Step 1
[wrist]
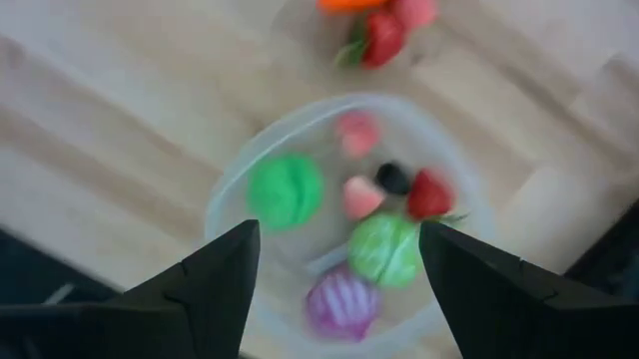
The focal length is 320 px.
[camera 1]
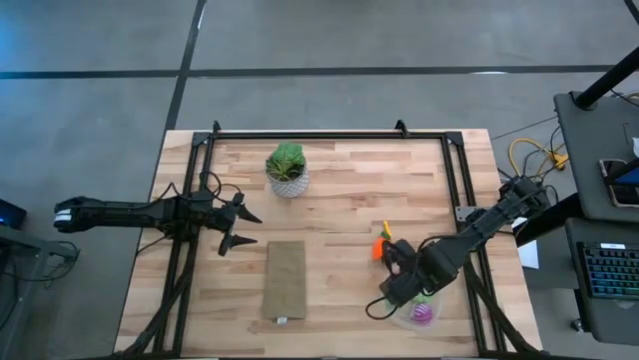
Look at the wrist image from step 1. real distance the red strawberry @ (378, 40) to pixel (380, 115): 0.053m.
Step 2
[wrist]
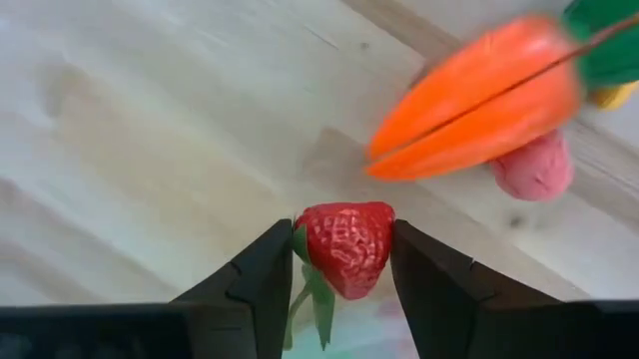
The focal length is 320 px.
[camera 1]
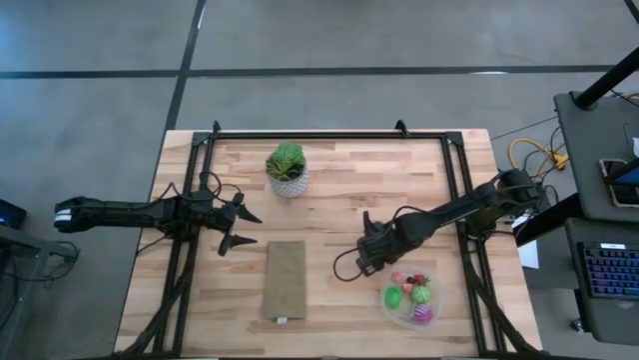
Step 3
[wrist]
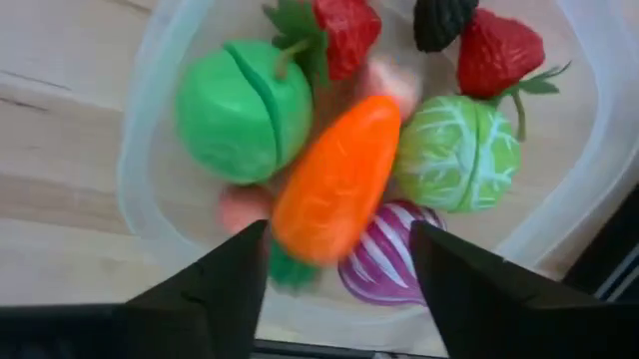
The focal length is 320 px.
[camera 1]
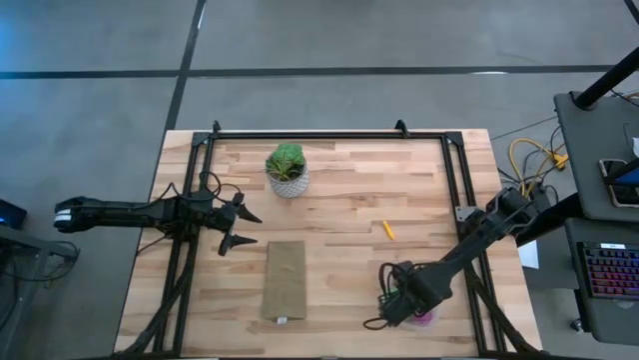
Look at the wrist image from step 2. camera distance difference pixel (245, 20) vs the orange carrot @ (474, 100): 0.036m.
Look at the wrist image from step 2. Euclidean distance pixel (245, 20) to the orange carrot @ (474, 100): 0.092m.
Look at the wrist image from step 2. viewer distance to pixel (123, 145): 0.161m.
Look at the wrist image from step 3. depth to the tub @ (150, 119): 0.149m.
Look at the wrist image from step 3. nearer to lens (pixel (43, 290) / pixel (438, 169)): Pixel (438, 169).
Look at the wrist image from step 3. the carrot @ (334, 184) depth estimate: 0.117m.
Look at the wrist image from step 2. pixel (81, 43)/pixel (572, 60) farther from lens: Pixel (81, 43).
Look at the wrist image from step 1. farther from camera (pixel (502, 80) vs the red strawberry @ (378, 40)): Pixel (502, 80).
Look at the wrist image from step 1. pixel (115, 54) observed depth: 0.220m.
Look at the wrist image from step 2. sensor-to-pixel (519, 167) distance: 0.107m.
